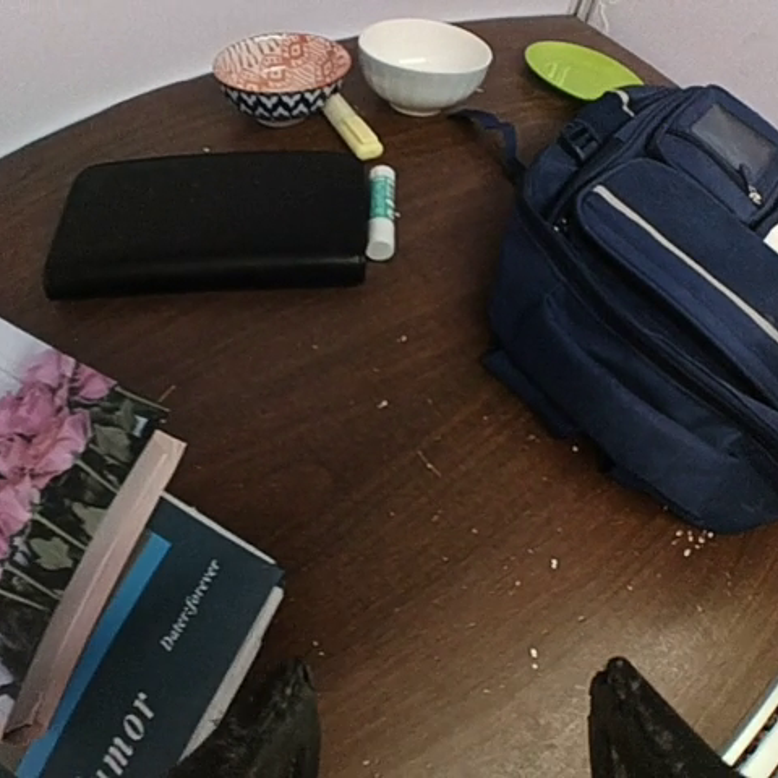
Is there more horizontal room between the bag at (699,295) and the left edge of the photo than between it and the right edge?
yes
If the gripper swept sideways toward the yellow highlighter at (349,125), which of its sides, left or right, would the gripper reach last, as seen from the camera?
left
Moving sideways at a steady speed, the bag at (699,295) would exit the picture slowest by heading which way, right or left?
left
